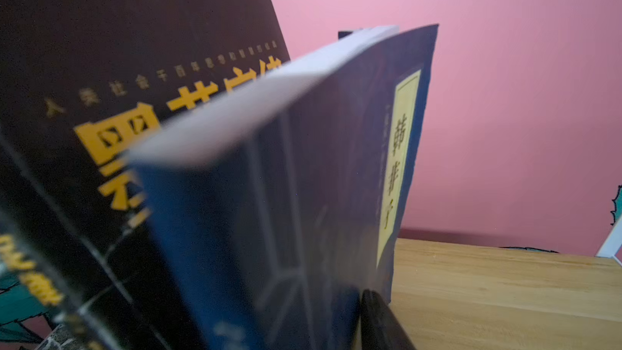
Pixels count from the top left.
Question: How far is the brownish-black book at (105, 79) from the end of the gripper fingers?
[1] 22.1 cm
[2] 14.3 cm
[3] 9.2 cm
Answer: [3] 9.2 cm

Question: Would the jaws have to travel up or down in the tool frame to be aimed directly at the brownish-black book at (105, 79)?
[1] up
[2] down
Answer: [1] up

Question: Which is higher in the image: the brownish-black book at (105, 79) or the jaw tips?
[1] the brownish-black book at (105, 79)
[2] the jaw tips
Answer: [1] the brownish-black book at (105, 79)

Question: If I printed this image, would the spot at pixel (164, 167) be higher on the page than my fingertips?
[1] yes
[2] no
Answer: [1] yes

